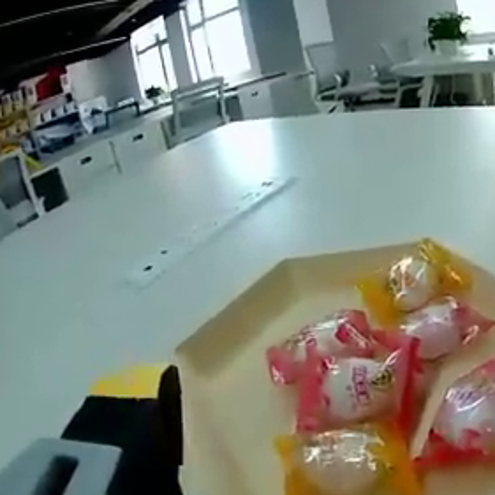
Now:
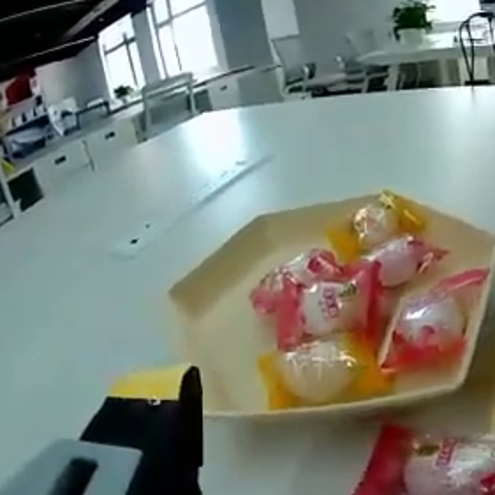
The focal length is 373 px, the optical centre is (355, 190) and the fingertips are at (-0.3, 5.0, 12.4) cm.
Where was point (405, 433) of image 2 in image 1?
out of view
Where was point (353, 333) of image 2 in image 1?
[384, 422]
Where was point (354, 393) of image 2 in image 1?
out of view
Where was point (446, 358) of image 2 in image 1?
[489, 462]
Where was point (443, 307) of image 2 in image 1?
[490, 405]
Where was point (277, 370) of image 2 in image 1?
[295, 458]
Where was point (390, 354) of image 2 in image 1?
[425, 449]
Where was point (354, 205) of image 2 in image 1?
[391, 255]
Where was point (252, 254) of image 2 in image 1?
[273, 304]
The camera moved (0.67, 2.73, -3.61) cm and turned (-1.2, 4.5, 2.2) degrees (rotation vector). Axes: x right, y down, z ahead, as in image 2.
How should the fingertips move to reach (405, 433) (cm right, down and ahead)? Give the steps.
Same point in image 1: out of view, so can't triangulate
Estimated depth ≈ 14.3 cm
Right of the camera ≈ 2.3 cm
Down from the camera ≈ 11.1 cm
Offset = (right, down, depth) - fingertips = (2.3, 11.1, 14.3) - (-0.3, 5.0, 12.4) = (2.6, 6.1, 1.9) cm
Would closing now pinch that exact spot? no
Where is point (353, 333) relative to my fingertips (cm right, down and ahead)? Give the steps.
Same point in image 1: (384, 422)
Lens distortion: too large to triangulate
Estimated depth ≈ 18.2 cm
Right of the camera ≈ -0.1 cm
Down from the camera ≈ 7.4 cm
Offset = (right, down, depth) - fingertips = (-0.1, 7.4, 18.2) - (-0.3, 5.0, 12.4) = (0.2, 2.4, 5.8) cm
Would closing now pinch that exact spot? no
